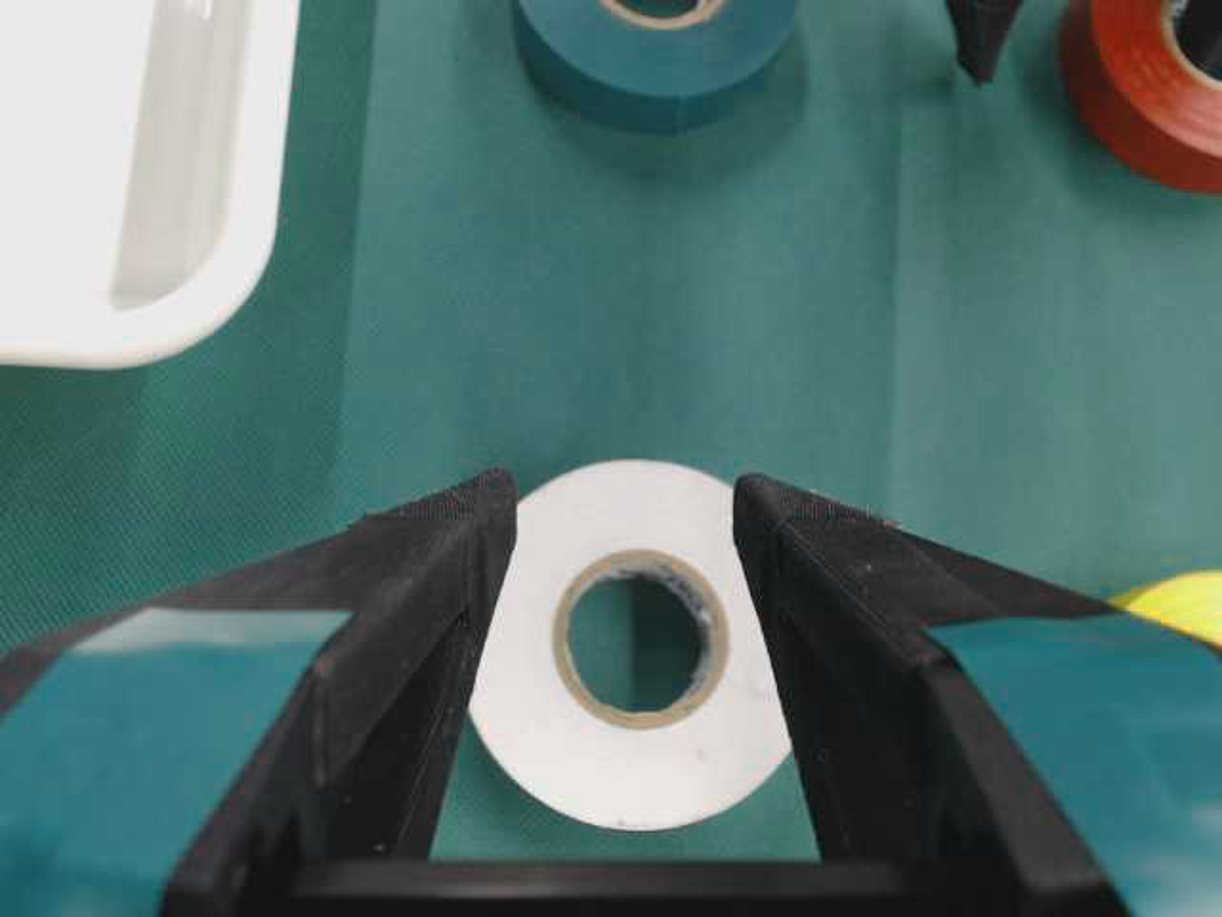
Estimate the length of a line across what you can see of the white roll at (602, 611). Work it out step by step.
Real span ≈ 7.6 cm
Edge pixels: (571, 472), (653, 829)
Apparent span = √((653 - 571)² + (829 - 472)²) = 366 px
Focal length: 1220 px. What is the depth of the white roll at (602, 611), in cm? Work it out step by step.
Distance = focal length · real span / apparent span = 1220 · 7.6 / 366 = 25.3 cm
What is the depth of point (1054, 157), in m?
0.312
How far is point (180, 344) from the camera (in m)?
0.238
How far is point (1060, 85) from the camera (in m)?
0.318
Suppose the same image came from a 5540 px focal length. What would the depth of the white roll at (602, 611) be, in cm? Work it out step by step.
Distance = focal length · real span / apparent span = 5540 · 7.6 / 366 = 115.0 cm
